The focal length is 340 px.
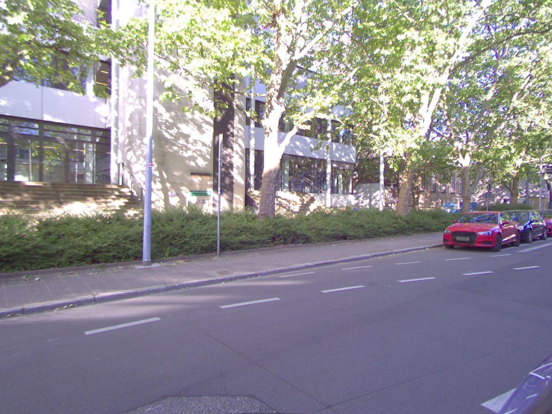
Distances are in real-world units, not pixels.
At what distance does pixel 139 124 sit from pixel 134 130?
0.38 m

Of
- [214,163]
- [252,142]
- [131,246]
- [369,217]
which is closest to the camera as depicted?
[131,246]

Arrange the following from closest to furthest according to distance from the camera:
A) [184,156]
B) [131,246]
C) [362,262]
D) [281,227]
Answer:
[131,246] → [362,262] → [281,227] → [184,156]

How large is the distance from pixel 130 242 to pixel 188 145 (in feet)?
33.1

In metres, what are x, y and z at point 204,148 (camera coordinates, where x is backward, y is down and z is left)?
(-18.02, -2.97, 3.84)

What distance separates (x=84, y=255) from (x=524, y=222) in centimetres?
1737

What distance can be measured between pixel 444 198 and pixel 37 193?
55.1 metres

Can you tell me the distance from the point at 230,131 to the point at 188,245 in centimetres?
1139

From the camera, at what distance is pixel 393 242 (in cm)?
1343

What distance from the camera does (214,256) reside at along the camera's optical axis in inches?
361

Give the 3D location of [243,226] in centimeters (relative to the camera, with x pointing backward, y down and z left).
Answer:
(-1065, 58, 102)

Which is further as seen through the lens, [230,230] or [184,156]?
[184,156]

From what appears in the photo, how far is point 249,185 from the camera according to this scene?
2116cm

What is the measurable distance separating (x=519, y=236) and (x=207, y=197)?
1412 cm

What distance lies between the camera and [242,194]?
1992 cm

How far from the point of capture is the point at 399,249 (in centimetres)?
1194

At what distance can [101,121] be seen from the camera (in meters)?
19.1

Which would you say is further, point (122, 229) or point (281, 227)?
point (281, 227)

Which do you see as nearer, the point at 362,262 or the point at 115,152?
the point at 362,262

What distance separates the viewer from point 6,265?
21.2 feet

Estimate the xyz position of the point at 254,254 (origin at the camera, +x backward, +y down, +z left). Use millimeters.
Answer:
(-9679, 1289, 625)

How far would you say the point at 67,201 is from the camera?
43.1 feet

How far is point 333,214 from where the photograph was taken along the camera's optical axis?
48.9 ft
